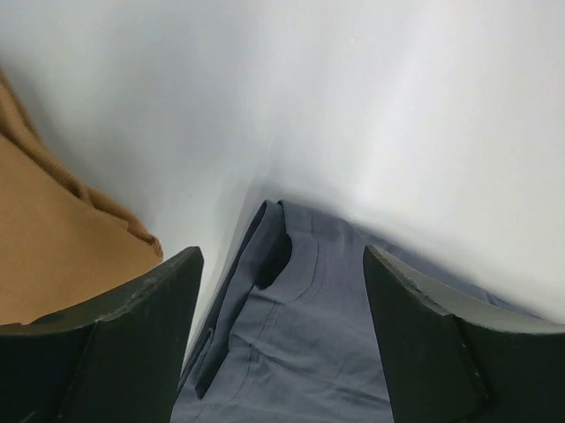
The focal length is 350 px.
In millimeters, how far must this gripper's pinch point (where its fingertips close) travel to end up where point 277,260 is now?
62

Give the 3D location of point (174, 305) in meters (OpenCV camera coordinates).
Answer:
(-0.036, 0.031, 0.113)

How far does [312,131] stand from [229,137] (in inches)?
1.95

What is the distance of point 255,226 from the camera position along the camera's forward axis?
0.678ft

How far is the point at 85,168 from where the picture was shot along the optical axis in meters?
0.18

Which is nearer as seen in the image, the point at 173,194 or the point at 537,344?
the point at 537,344

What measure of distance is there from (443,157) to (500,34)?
0.294 feet

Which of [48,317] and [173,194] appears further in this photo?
[173,194]

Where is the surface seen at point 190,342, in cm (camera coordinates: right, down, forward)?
(-5.7, 8.1, 21.1)

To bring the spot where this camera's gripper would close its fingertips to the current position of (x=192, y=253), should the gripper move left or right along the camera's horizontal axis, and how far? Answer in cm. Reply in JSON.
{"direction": "left", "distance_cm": 3.4}

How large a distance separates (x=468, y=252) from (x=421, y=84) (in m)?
0.12

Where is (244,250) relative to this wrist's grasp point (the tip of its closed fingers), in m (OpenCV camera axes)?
(-0.021, 0.006, 0.058)

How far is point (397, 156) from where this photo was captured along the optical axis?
21.9 centimetres

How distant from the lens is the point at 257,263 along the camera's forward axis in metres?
0.21

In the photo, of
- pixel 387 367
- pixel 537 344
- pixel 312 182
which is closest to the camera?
pixel 537 344

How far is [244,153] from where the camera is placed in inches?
7.80

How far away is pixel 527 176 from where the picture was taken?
0.25 m

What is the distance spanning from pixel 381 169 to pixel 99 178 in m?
0.17

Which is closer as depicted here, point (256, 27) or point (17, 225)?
point (17, 225)

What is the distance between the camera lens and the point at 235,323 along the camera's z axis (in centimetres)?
21.4

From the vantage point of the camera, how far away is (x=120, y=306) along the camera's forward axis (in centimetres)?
8.3

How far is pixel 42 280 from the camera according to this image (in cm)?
14.9

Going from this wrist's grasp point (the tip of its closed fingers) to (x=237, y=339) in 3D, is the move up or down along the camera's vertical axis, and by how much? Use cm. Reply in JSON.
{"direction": "down", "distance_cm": 6.3}

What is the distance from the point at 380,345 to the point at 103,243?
0.13m

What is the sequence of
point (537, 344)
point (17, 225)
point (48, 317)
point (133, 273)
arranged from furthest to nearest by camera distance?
point (133, 273)
point (17, 225)
point (48, 317)
point (537, 344)

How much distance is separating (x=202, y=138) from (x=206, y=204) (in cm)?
3.8

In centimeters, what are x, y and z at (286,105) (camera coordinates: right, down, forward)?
(0.2, -6.2, 19.9)
